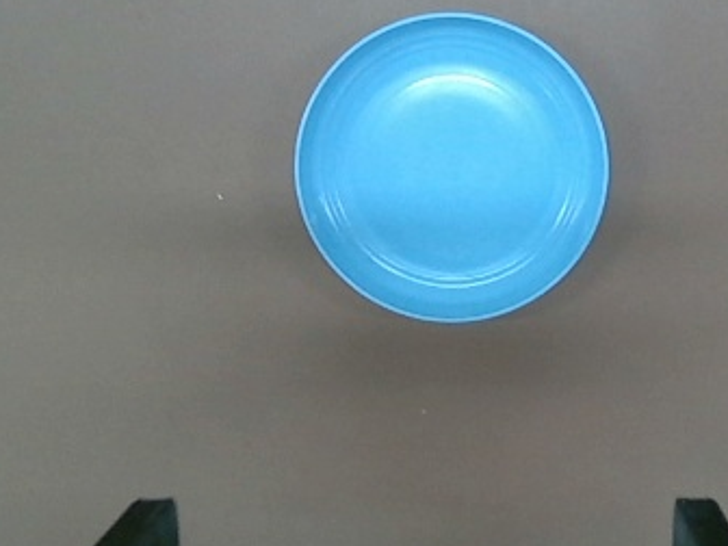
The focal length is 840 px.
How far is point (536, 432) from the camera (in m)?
0.59
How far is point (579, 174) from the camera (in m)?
0.54
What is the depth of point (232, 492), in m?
0.60
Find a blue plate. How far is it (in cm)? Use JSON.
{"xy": [453, 152], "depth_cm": 54.7}
